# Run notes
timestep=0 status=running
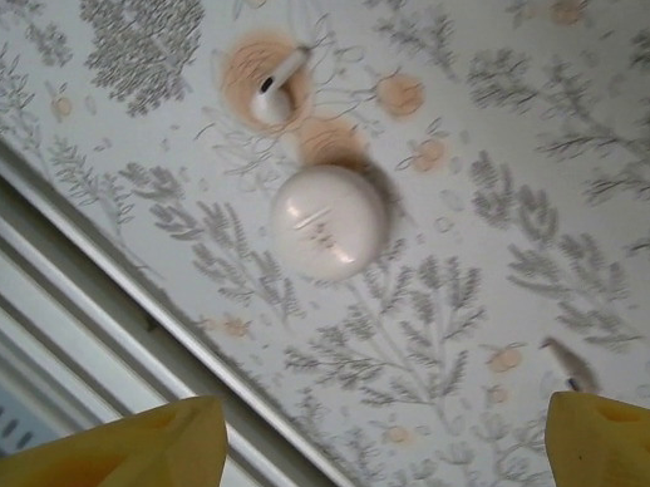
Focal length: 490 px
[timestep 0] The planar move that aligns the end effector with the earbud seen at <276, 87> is 42 millimeters to the left and 40 millimeters up.
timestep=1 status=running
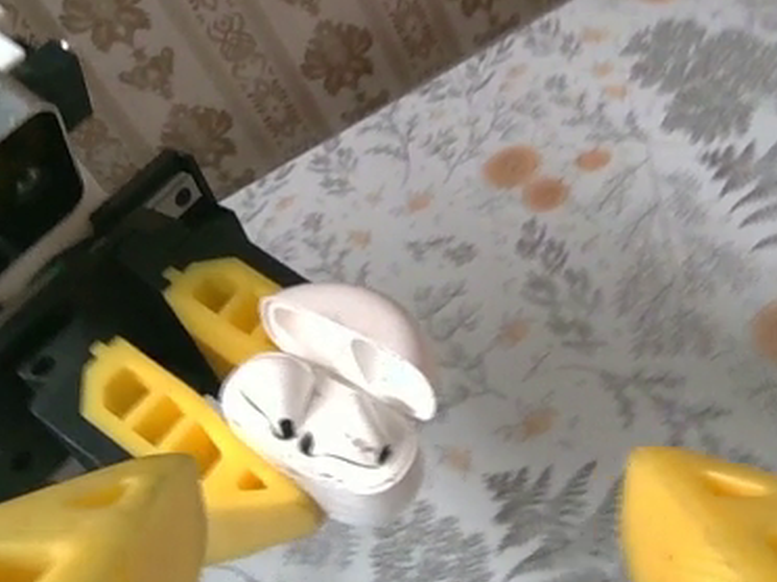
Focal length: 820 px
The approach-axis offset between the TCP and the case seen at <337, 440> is 61 millimeters.
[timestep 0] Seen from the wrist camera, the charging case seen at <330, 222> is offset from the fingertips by 20 millimeters to the left.
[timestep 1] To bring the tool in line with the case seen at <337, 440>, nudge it left.
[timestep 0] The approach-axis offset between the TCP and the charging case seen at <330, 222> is 111 millimeters.
